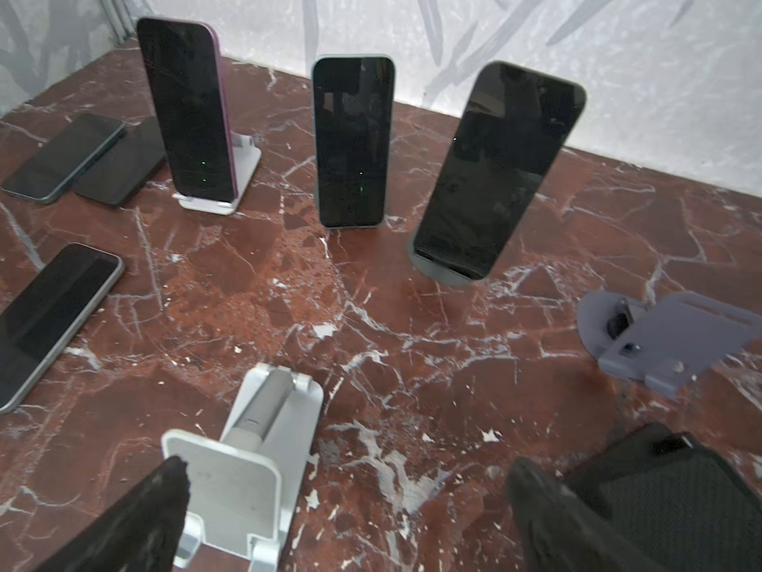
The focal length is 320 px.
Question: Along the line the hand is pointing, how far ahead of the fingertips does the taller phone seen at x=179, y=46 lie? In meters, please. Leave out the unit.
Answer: 0.267

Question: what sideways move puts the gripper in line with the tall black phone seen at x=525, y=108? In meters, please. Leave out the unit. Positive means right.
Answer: +0.126

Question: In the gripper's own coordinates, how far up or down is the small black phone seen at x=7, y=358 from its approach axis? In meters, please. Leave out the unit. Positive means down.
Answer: +0.083

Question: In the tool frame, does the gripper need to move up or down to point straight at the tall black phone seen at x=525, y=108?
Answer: up

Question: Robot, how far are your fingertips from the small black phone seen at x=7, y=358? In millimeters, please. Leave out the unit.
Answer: 330

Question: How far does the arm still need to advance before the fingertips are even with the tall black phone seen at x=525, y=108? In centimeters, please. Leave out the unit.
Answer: 18.3

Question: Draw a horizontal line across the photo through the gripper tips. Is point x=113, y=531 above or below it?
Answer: below

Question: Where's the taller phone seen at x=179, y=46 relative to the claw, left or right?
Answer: left

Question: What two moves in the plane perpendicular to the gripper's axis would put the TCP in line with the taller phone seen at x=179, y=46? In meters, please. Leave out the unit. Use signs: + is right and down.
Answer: [-0.134, -0.136]

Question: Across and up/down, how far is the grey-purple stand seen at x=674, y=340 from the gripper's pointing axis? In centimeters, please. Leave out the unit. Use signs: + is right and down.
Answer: [+24.8, +5.2]

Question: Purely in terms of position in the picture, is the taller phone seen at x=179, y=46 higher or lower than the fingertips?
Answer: higher

